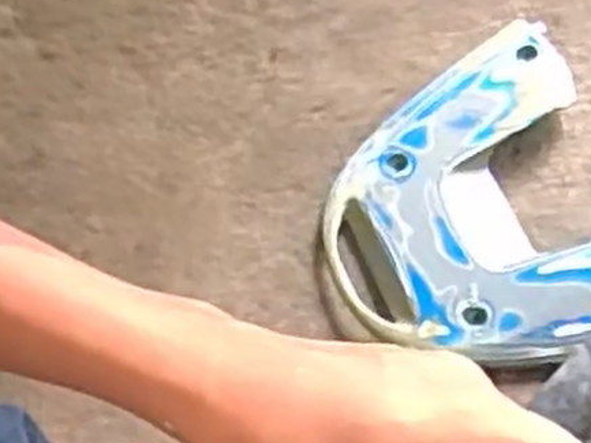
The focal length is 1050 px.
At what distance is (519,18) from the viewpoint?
64.7 cm

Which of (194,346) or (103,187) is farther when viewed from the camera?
(103,187)

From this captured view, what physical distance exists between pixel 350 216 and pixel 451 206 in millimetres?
58

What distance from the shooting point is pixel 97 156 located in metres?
0.639

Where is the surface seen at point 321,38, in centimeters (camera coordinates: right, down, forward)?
(1.6, -11.4, 65.7)

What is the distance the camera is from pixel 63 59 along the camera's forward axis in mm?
661

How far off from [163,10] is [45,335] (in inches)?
14.97

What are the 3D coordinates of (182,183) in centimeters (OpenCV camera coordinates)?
(-6.8, -2.3, 62.9)

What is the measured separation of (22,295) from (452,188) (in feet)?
1.044

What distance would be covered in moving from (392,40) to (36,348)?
1.253ft

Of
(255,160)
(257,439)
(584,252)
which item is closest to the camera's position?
(257,439)

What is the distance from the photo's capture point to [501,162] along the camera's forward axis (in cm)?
60.9

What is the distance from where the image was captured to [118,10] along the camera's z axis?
671 mm

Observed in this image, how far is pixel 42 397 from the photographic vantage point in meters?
0.585

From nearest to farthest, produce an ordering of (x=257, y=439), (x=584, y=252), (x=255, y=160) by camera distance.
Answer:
(x=257, y=439) < (x=584, y=252) < (x=255, y=160)

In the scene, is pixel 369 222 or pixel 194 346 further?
pixel 369 222

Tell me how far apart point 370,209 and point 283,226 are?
0.181 ft

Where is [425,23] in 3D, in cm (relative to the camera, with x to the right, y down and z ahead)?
(8.1, -12.4, 66.0)

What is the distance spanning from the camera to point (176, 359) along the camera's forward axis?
33.1 centimetres

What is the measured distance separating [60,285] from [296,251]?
285 mm

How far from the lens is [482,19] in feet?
2.167

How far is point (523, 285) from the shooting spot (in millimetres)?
573

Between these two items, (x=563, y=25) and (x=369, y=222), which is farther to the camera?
(x=563, y=25)
